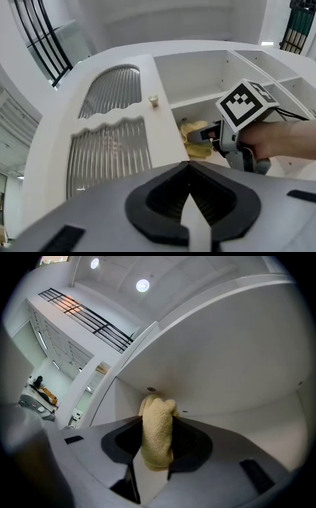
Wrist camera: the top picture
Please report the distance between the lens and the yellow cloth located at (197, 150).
Looks like 26 cm.

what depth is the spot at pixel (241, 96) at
I'd estimate 13 cm.

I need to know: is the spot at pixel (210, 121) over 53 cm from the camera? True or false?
false

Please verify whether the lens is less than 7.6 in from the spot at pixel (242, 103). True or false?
true

